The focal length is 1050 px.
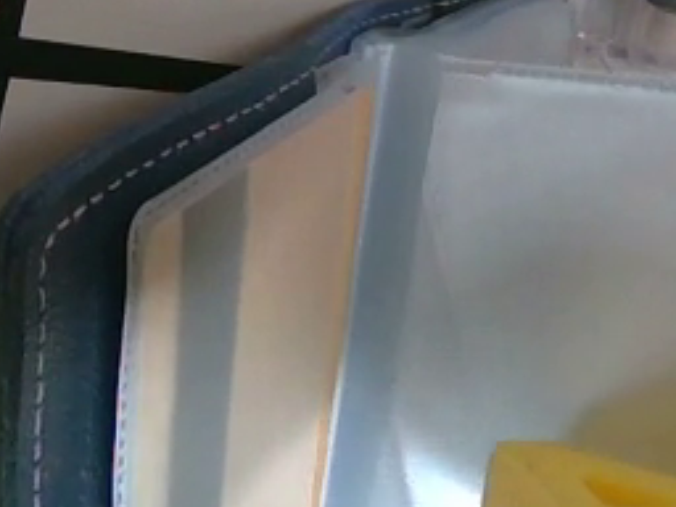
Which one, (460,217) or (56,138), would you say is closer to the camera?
(56,138)

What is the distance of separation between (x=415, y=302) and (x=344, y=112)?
32mm

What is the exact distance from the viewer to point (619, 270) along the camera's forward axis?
5.66 inches

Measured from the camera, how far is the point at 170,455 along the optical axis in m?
0.110

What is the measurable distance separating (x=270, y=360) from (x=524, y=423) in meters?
0.042

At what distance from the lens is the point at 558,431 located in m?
0.153

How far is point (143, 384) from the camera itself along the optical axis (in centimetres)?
10.0

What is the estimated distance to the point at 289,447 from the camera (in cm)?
14.3

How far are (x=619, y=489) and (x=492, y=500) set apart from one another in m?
0.014

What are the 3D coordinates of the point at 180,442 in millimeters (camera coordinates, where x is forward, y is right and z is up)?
(111, -17, -19)

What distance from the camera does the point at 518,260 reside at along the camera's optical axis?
14.5 centimetres

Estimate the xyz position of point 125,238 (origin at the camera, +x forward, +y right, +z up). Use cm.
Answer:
(9.4, -1.9, 0.1)

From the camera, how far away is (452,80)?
0.138 m

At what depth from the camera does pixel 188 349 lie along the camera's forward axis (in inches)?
4.22

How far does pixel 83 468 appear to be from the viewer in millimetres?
97

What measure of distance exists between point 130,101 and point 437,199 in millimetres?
48

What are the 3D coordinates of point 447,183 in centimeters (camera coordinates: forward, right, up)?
(14.3, 1.4, 1.0)

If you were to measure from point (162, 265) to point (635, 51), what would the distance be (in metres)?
0.177

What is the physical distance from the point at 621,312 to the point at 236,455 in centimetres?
5.4
